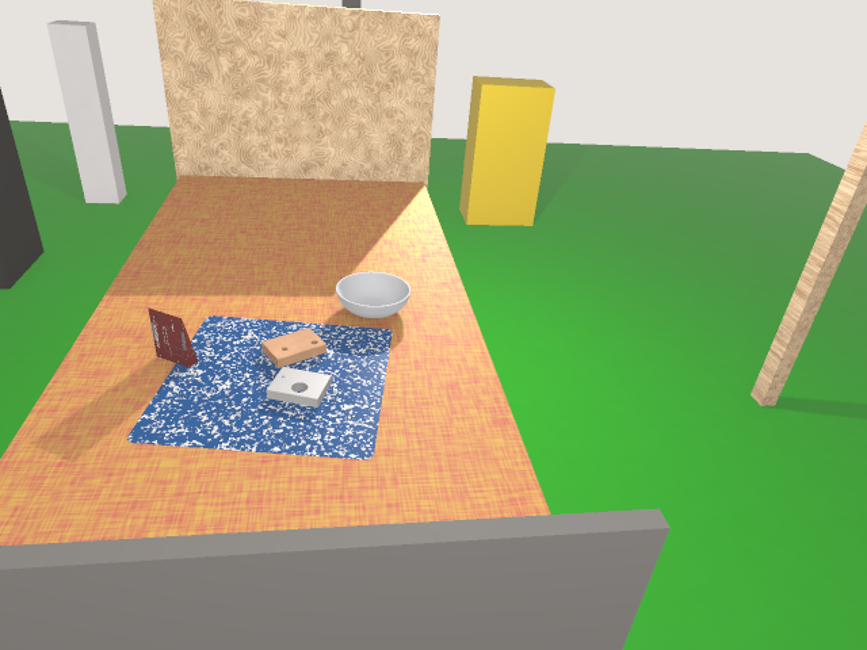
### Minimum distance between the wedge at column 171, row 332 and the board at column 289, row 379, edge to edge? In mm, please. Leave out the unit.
133

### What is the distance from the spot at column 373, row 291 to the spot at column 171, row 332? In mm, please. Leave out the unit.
369

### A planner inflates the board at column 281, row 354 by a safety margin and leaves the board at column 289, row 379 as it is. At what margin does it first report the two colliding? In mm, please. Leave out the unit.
19

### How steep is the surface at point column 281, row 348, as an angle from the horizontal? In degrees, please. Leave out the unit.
1

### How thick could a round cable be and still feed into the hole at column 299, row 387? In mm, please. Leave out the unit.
23

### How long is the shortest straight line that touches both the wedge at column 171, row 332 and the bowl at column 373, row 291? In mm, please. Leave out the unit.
250

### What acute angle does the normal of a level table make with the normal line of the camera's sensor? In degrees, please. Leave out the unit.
59

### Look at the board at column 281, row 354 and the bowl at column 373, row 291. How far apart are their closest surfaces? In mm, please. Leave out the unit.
77

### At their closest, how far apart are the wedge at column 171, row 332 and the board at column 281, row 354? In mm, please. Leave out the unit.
95

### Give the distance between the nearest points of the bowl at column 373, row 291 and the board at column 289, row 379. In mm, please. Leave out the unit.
166

